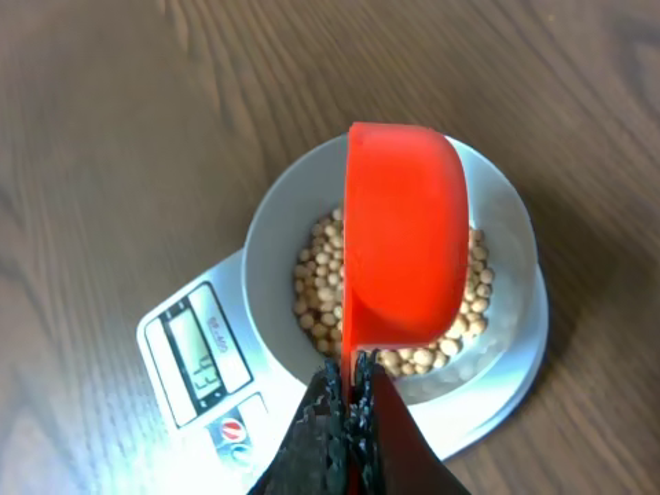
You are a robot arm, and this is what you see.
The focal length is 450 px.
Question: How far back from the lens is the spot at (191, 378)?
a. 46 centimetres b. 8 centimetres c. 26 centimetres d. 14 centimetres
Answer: c

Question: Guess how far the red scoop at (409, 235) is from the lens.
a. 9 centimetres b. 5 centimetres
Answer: a

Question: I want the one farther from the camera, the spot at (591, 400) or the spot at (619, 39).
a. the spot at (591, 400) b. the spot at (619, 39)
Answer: b

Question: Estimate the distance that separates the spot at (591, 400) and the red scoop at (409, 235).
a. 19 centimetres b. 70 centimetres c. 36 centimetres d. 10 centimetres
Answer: a

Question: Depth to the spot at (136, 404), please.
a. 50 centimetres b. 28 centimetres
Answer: b

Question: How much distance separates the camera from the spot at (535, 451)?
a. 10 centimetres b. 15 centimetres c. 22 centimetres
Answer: c

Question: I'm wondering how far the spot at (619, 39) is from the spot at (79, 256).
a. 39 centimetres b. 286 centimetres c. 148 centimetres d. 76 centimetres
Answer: a

